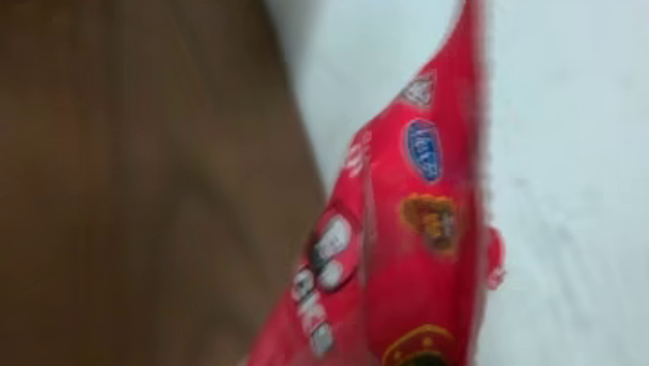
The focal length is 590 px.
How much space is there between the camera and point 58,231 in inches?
12.12

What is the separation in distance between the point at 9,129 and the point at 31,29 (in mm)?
68

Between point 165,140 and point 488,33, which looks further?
point 165,140

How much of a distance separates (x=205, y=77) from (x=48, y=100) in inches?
4.02

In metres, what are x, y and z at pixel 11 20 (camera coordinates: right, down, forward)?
(-0.171, -0.089, 0.351)

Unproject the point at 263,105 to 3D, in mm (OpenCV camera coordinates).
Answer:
(-41, -54, 424)

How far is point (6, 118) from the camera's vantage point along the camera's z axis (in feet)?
1.055

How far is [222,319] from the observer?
1.082ft

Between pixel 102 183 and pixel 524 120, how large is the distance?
22.7 cm

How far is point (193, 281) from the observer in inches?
13.06

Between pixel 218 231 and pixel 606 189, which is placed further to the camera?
pixel 218 231

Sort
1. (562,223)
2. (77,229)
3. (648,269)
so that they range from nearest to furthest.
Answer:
(648,269)
(562,223)
(77,229)

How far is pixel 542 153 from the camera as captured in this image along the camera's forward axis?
286 mm

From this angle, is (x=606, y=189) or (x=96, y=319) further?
(x=96, y=319)

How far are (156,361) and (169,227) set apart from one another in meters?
0.075

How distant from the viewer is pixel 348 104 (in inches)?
16.11

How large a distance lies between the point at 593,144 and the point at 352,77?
7.34 inches

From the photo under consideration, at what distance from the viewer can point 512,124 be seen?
0.301 m

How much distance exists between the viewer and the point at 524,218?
294mm

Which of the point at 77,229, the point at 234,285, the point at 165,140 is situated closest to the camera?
the point at 77,229

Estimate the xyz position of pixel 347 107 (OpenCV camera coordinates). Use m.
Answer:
(0.017, -0.052, 0.411)

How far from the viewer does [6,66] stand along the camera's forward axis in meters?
0.336

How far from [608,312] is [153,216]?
0.243 metres
